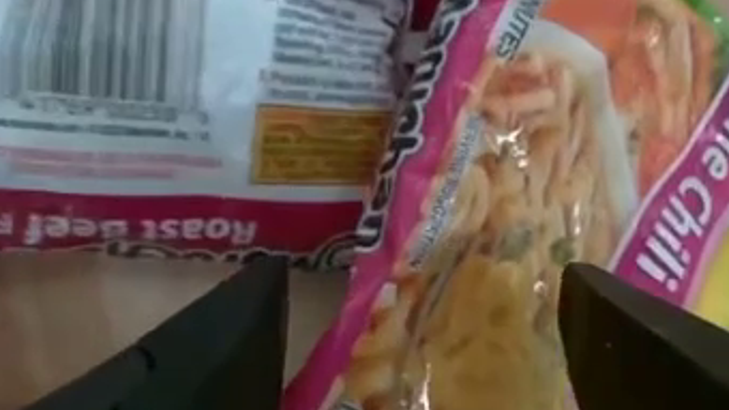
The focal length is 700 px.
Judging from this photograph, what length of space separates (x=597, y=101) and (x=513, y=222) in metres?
0.03

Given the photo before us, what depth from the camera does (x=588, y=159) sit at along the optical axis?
4.65 inches

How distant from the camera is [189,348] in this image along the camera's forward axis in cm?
7.5

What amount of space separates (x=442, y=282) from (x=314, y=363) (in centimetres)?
2.2

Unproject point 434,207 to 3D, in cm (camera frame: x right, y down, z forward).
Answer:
(1.0, 0.0, 10.4)

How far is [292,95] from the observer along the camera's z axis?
0.12m

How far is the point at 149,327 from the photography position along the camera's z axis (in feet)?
0.48

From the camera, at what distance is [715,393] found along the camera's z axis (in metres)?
0.07

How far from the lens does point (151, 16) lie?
110 millimetres

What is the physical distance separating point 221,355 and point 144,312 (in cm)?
7.8

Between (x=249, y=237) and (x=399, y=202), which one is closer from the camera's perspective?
(x=399, y=202)

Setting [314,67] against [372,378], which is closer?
[372,378]

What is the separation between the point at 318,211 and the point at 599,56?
0.185ft

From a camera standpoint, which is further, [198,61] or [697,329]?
[198,61]

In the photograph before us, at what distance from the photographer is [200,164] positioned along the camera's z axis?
0.12 m

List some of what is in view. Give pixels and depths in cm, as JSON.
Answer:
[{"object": "red-white packet", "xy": [43, 20], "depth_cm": 10.7}, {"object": "green-pink plastic noodle packet", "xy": [620, 189], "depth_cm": 12.1}]

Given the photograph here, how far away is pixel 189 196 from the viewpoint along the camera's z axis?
11.8 centimetres

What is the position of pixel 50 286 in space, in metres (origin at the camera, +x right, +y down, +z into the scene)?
(-0.064, 0.016, 0.142)
